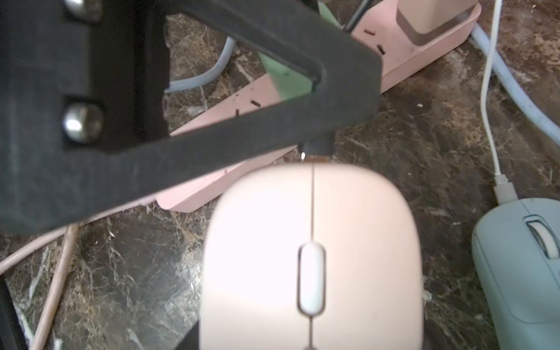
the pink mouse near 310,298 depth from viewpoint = 74 millimetres
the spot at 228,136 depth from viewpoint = 70 millimetres
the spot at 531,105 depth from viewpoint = 166 millimetres
